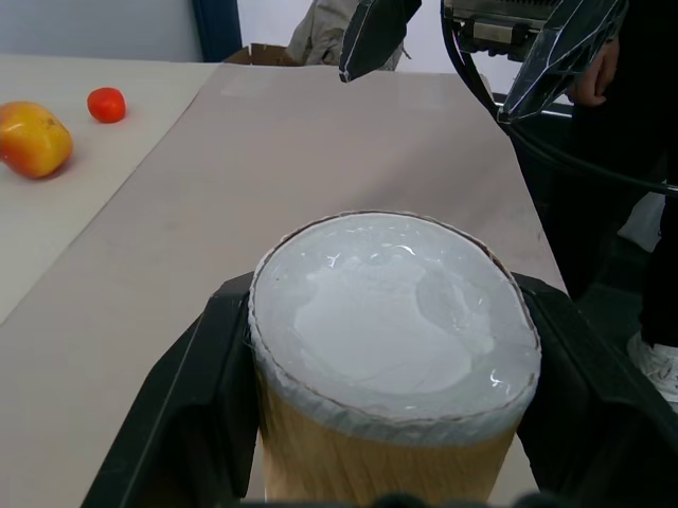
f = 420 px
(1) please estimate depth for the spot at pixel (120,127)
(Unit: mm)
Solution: The range from the camera to the spot at pixel (120,127) is 496 millimetres.
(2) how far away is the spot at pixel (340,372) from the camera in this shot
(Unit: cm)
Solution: The camera is separated from the spot at pixel (340,372) by 6.2 centimetres.
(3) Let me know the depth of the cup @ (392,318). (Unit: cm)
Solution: From where the picture was taken, the cup @ (392,318) is about 6.8 centimetres away.
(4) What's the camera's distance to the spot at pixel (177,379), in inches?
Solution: The camera is separated from the spot at pixel (177,379) by 2.4 inches.
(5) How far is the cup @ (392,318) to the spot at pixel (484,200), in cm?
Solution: The segment joining the cup @ (392,318) and the spot at pixel (484,200) has a length of 33.3 centimetres.
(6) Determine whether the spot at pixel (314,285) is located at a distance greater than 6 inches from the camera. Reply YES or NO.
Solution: NO
